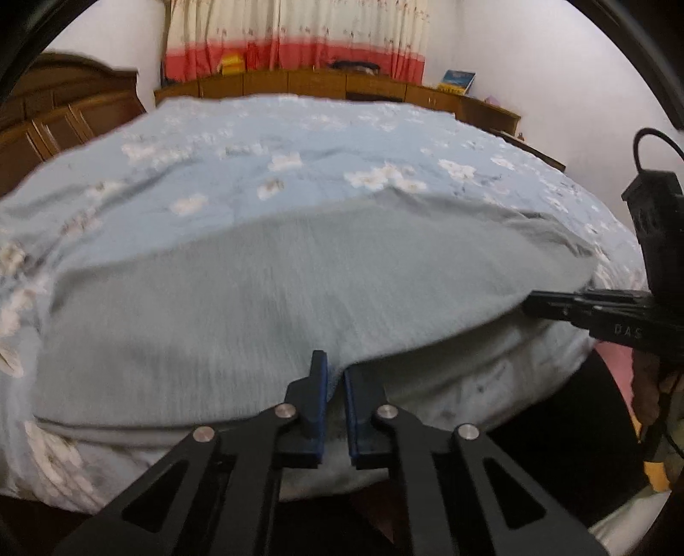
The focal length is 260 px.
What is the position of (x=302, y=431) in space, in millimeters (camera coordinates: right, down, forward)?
(-9, 46, 76)

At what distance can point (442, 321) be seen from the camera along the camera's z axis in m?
0.152

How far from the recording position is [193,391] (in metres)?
0.119

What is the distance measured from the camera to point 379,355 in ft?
0.429

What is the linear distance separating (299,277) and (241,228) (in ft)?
0.278

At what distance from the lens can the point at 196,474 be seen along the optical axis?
49 mm

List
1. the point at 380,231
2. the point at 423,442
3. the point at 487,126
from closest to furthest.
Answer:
the point at 423,442
the point at 380,231
the point at 487,126

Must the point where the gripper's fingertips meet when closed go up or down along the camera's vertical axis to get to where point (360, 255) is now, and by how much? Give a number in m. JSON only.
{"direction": "up", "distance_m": 0.063}

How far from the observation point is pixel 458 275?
0.628 feet

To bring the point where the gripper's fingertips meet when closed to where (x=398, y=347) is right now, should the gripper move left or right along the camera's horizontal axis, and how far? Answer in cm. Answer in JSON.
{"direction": "right", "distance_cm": 3.6}

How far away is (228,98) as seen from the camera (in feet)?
5.264

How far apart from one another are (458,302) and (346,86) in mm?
2437

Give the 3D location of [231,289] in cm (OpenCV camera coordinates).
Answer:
(-6.9, -0.1, 17.1)

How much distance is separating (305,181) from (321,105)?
3.270ft

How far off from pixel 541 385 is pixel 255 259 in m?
0.271

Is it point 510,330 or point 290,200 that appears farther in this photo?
point 290,200

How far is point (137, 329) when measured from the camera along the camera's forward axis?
13.9 centimetres

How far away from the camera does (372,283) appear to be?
17.8 cm

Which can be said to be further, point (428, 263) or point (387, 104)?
point (387, 104)

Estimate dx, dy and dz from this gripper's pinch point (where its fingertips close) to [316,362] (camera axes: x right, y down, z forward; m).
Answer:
(-0.006, -0.003, -0.015)

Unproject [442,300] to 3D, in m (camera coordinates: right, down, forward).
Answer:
(0.077, 0.006, 0.169)

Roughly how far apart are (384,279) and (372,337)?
0.055m

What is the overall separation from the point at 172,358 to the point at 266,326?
0.062m

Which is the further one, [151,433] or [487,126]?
[487,126]

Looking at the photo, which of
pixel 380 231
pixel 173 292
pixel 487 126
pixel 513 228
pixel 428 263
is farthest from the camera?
pixel 487 126

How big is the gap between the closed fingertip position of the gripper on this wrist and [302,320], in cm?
3.3

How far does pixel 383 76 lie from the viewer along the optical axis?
5.917ft
